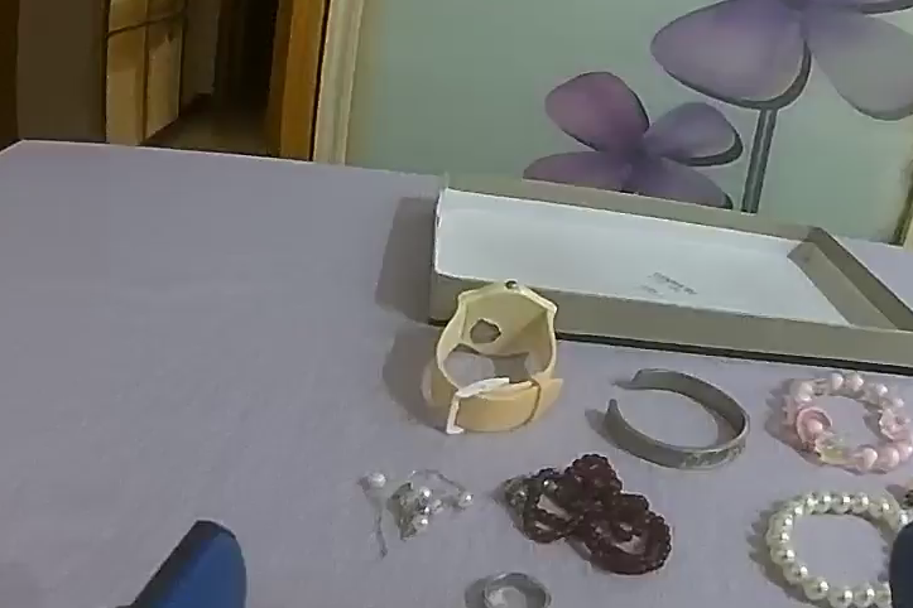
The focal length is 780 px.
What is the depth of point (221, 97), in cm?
355.9
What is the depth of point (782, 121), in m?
0.98
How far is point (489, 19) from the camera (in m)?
0.87
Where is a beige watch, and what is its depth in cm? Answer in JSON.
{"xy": [508, 318], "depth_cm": 36.0}
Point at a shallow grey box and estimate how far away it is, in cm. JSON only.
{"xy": [654, 273], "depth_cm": 50.8}
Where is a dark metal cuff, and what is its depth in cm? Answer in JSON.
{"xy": [690, 386], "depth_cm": 37.1}
